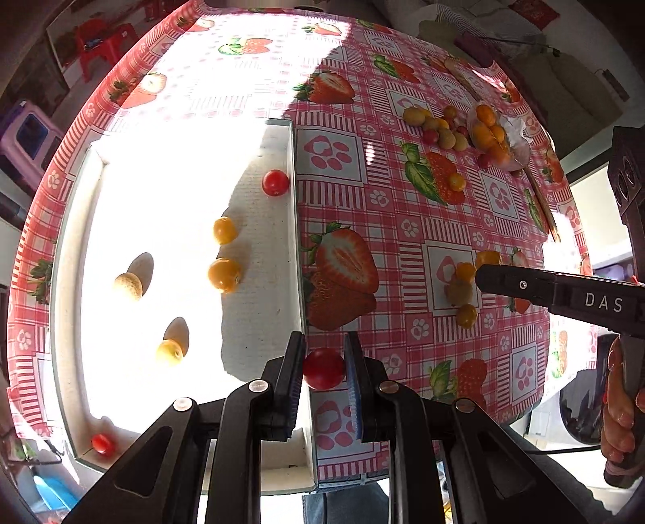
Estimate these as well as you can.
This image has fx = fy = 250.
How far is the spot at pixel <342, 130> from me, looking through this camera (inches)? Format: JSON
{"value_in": 9.3}
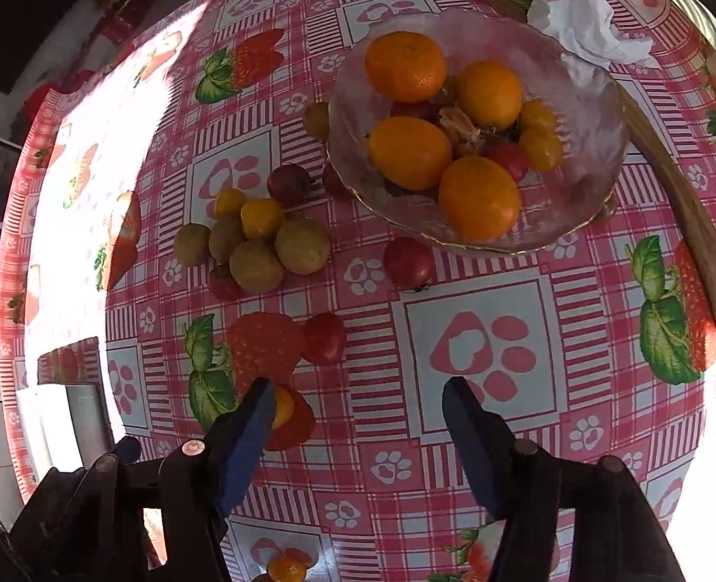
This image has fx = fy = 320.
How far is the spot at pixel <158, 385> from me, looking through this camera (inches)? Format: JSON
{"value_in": 7.1}
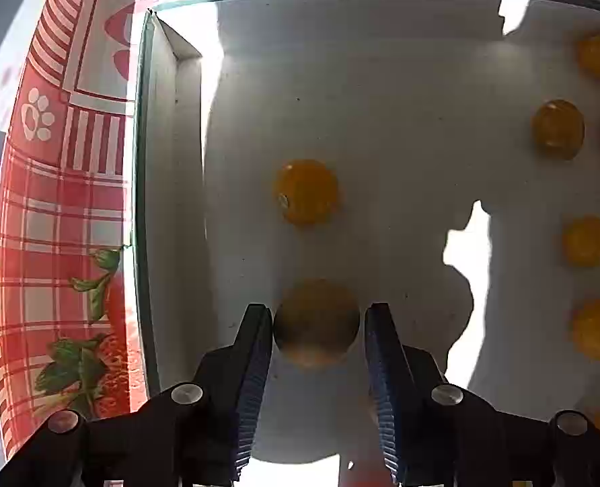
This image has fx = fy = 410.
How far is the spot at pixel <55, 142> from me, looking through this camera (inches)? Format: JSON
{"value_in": 4.9}
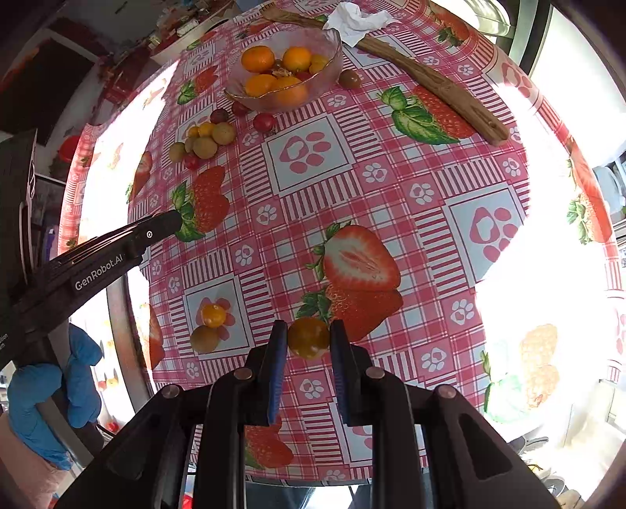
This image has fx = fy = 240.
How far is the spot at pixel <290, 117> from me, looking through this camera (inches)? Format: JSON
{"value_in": 8.3}
